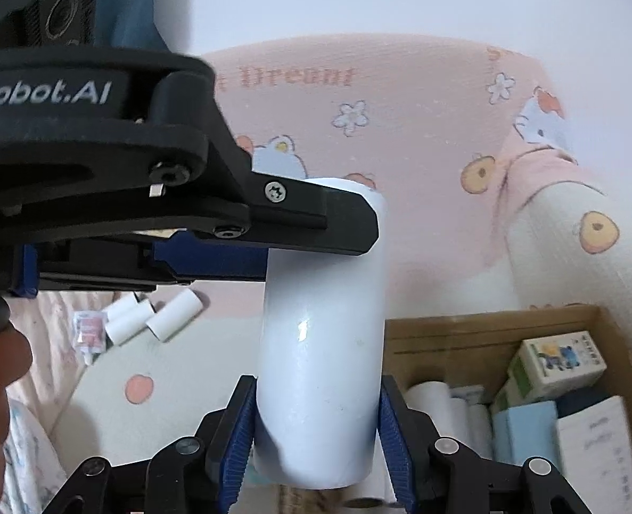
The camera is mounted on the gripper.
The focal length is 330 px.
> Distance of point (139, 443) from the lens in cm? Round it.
36 cm
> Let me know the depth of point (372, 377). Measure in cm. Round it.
10 cm
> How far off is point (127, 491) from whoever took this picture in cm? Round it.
6 cm
